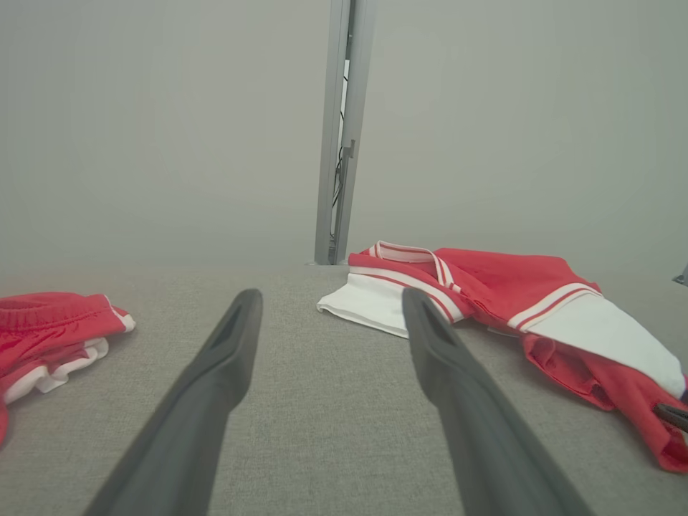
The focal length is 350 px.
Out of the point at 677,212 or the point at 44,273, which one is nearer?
the point at 44,273

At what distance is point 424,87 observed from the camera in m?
0.67

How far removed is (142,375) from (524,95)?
78.6 cm

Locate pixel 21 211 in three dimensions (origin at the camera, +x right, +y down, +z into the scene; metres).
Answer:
(-0.599, -0.088, 0.628)

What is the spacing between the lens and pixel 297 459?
0.685 feet

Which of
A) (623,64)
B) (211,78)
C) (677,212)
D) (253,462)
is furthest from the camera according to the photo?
(677,212)

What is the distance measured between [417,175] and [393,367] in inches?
21.02

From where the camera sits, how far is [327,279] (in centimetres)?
43.8

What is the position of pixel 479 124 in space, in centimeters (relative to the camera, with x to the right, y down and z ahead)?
(27.2, -26.7, 71.2)

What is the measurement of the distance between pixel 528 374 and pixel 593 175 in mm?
693

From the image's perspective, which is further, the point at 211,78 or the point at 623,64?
the point at 623,64

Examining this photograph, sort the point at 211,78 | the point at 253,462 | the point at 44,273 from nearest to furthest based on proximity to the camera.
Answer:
the point at 253,462 → the point at 44,273 → the point at 211,78

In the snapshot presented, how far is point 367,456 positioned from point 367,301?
18.5 centimetres

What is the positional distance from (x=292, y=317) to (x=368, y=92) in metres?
0.50

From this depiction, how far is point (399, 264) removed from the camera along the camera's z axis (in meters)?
0.43

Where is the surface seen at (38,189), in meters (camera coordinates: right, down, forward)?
(-0.555, -0.125, 0.618)

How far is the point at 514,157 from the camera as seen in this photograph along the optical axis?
2.454ft

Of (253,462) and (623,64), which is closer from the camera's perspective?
(253,462)

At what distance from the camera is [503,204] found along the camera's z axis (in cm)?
78.9

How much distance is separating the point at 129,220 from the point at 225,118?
10.71 inches

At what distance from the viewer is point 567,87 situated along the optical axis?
0.70m

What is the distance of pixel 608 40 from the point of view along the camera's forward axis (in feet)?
2.22

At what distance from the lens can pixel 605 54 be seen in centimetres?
68.5
